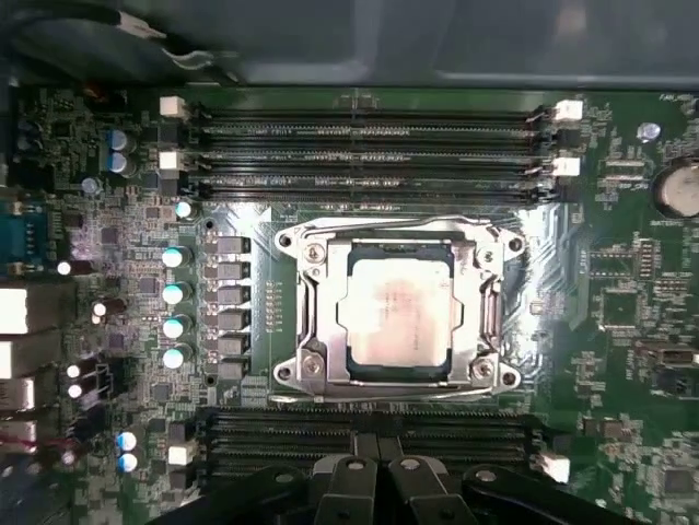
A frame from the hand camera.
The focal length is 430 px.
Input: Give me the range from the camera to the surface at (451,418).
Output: Estimated at 18.2 cm.
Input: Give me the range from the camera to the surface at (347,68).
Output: Estimated at 17.0 cm.
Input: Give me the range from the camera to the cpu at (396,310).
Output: Estimated at 17.4 cm.
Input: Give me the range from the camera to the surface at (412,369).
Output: Estimated at 18.1 cm.
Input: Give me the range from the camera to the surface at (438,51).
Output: Estimated at 15.1 cm.
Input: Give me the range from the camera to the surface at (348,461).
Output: Estimated at 11.0 cm.
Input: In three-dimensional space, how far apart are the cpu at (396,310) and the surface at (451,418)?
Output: Looks like 5.3 cm.
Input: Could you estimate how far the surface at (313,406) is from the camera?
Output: Roughly 18.5 cm.
